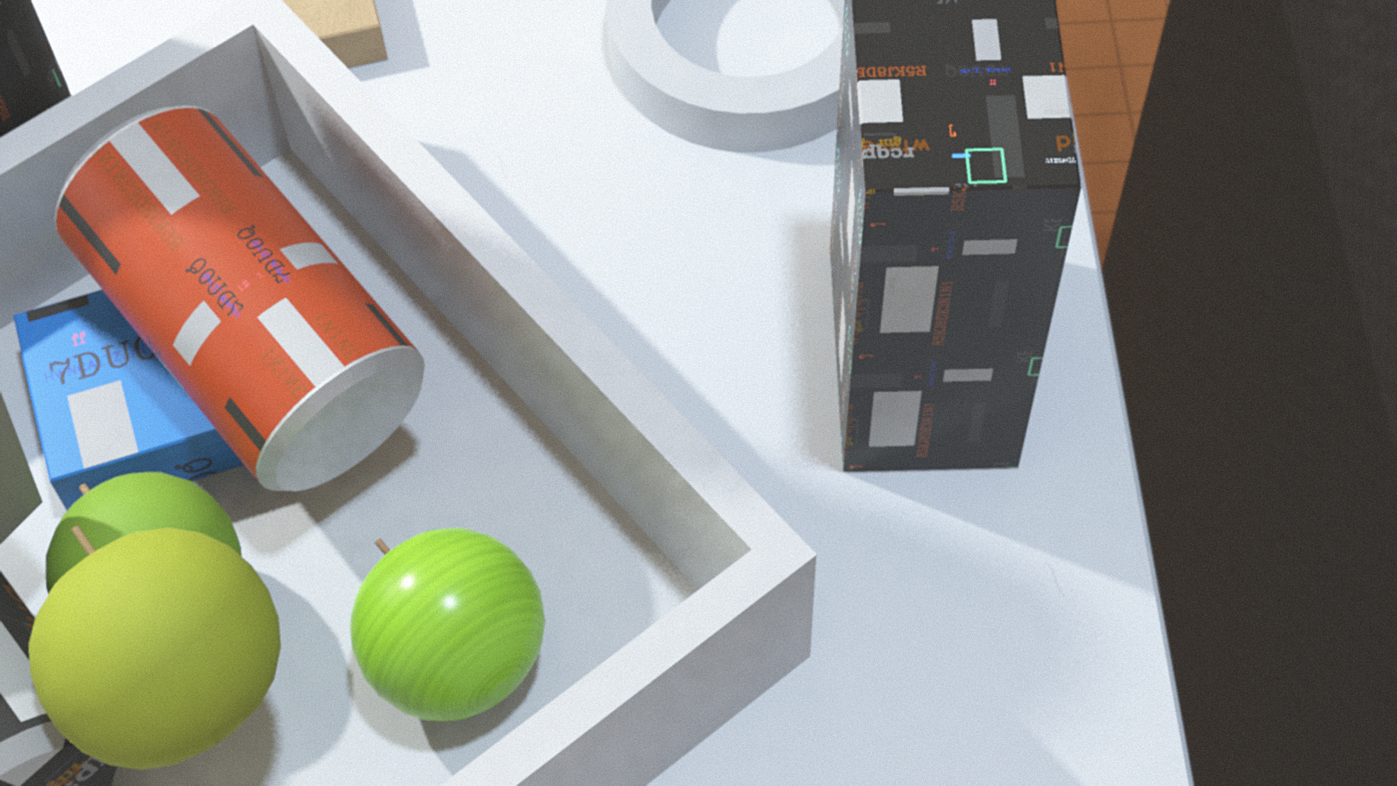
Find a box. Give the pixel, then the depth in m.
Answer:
(947, 226), 0.615 m

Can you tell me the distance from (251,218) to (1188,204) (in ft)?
2.124

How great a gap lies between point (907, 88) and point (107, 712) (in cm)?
28.8

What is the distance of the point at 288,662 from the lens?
704mm

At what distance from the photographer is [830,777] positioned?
0.682 meters

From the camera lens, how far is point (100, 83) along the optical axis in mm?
740

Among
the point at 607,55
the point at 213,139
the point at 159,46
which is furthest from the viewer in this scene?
the point at 607,55

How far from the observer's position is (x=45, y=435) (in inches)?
28.29

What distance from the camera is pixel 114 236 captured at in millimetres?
682

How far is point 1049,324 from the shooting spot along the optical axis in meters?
0.660

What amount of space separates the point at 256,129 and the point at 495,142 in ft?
0.295

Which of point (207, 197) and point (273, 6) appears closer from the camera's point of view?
point (207, 197)

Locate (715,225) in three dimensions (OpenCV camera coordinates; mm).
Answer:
(7, -63, 795)

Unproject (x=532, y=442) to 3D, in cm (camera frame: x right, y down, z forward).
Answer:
(-5.8, 1.7, 74.5)

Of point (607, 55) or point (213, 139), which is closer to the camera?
point (213, 139)

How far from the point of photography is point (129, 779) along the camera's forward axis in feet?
2.243

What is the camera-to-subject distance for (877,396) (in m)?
0.696
